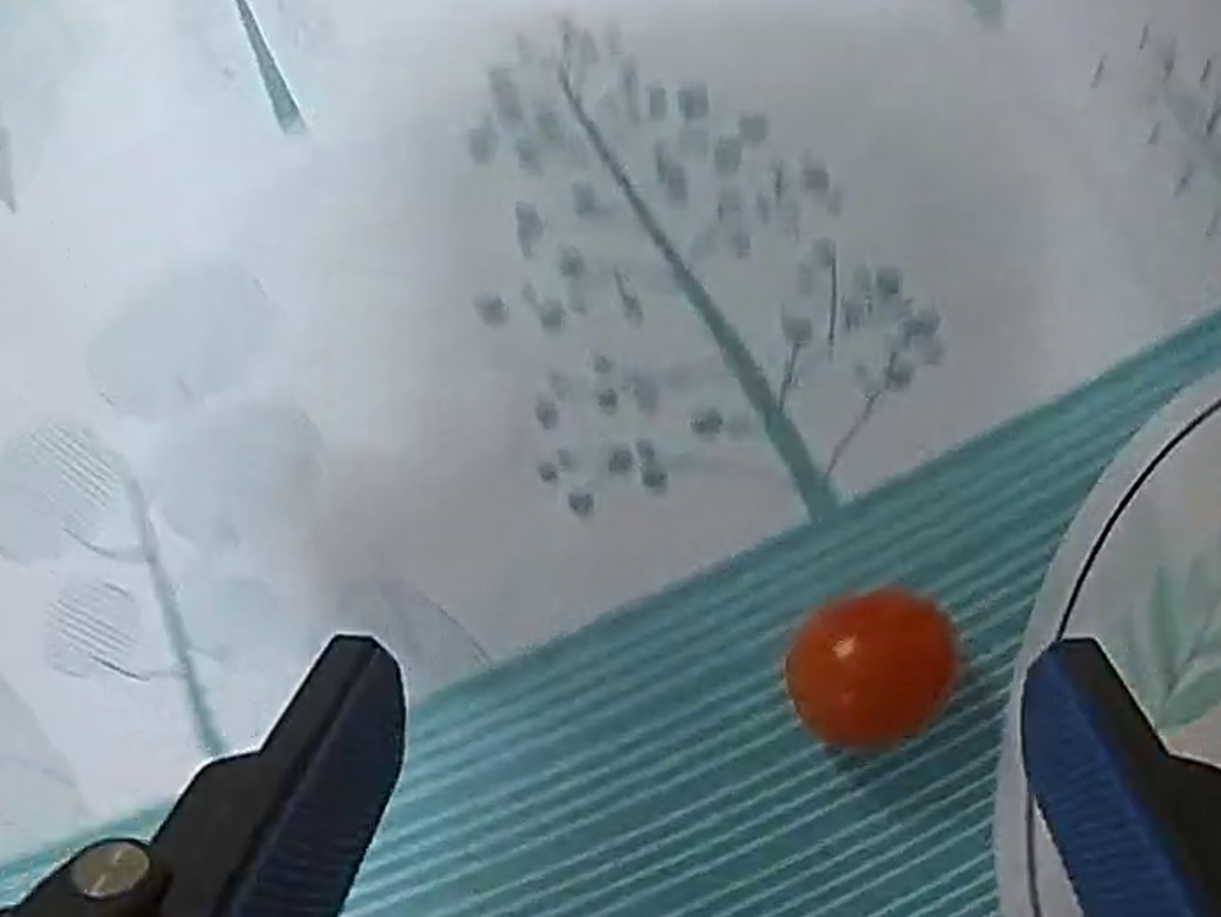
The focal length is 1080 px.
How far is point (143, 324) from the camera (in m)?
0.213
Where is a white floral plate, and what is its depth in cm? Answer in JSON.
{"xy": [1207, 557], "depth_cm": 19.8}
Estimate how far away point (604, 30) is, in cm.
23.9
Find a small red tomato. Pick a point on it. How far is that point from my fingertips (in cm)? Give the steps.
Where the fingertips would meet: pixel (696, 661), depth ≈ 13.1 cm
Small red tomato: pixel (875, 660), depth ≈ 16.9 cm
Ahead = object depth - fingertip depth = 16.9 - 13.1 = 3.8 cm
Right of the fingertips ≈ 2.9 cm
Down from the fingertips ≈ 1.1 cm
Distance = sqrt(ahead^2 + right^2 + down^2) = sqrt(3.8^2 + 2.9^2 + 1.1^2) = 4.9 cm
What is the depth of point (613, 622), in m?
0.194
